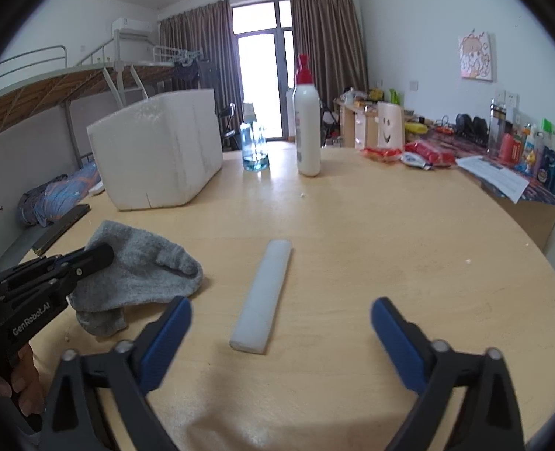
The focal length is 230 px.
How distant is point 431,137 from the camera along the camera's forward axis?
0.659 metres

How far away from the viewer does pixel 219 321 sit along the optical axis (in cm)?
14.8

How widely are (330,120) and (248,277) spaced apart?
2.941 metres

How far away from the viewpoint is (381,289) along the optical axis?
6.26 inches

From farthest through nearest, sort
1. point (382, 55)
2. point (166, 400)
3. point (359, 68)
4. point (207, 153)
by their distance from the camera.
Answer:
point (359, 68) → point (382, 55) → point (207, 153) → point (166, 400)

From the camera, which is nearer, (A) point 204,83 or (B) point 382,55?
(B) point 382,55

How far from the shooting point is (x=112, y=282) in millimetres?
141

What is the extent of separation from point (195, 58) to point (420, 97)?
8.502ft

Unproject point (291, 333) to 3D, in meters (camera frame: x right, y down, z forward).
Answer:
(0.009, 0.071, 0.137)

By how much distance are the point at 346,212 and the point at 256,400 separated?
0.216 m

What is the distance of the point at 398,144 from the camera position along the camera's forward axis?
0.745 meters

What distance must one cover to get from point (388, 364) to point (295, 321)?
0.231 ft

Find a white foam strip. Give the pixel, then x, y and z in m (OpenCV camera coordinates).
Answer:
(264,293), at (-0.010, 0.050, 0.160)

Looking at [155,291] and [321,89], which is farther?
[321,89]

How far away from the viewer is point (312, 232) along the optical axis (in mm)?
229

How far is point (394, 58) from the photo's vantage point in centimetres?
164.3

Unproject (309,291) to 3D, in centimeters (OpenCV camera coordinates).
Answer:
(2.5, 5.0, 16.6)

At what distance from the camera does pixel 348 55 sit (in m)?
2.571
